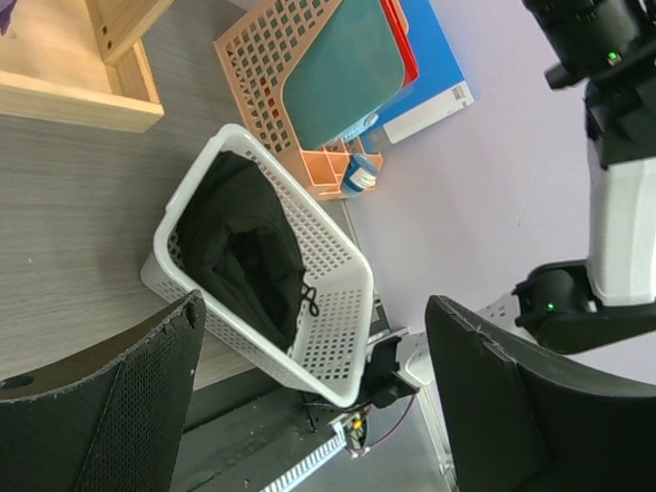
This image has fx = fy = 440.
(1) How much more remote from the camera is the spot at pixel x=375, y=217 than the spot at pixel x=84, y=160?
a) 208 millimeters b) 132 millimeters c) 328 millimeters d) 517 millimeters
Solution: d
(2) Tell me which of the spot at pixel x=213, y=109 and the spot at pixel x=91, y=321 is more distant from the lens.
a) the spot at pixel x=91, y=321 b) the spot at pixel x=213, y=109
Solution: b
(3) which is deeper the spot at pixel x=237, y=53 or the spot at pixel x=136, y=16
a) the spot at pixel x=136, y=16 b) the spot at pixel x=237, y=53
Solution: b
